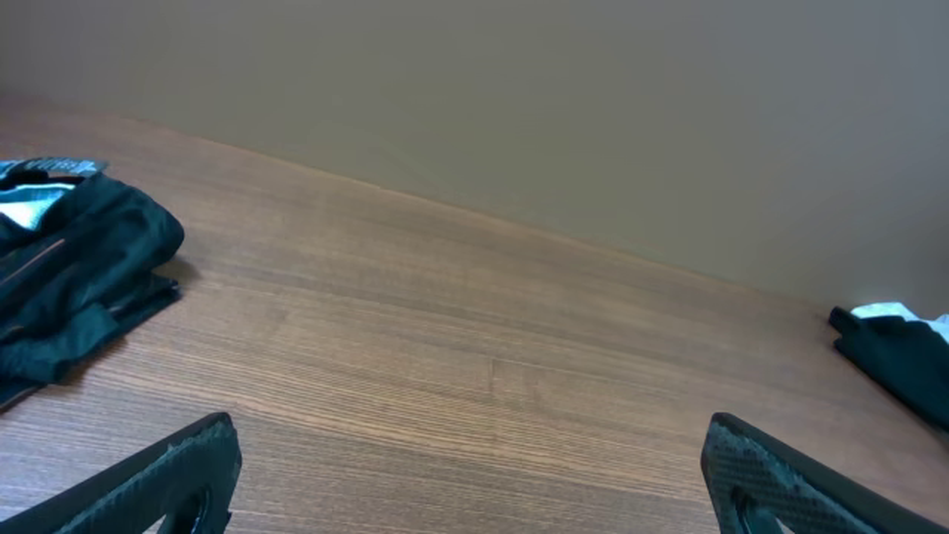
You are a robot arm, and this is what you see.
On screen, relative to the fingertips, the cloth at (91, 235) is higher.
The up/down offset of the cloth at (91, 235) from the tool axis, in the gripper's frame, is 0.047 m down.
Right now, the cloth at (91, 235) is 0.339 m from the gripper tips.
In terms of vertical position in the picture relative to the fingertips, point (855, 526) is further down.
